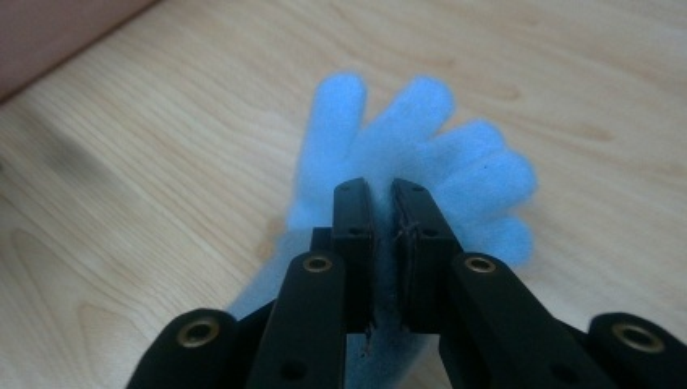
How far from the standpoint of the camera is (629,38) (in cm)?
21.7

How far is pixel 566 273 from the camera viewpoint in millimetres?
152

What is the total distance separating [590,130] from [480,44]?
0.270ft

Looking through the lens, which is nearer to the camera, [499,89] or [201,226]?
[201,226]

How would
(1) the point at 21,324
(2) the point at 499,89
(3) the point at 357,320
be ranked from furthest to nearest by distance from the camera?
1. (2) the point at 499,89
2. (1) the point at 21,324
3. (3) the point at 357,320

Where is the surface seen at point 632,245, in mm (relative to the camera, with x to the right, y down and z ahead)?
(130, 23, 156)

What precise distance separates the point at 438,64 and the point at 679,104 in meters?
0.131

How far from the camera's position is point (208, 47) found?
228 mm

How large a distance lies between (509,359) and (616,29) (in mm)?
261

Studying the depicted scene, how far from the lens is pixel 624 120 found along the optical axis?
0.616 feet

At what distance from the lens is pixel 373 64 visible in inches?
8.47

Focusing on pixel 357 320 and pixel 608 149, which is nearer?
pixel 357 320

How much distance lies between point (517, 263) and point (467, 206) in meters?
0.036

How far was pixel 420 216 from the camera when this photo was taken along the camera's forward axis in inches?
3.42

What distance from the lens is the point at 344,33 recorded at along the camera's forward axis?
229 mm

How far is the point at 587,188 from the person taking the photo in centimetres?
17.0

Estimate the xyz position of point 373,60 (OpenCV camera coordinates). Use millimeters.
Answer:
(19, -82, 217)

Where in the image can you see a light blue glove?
(422, 153)
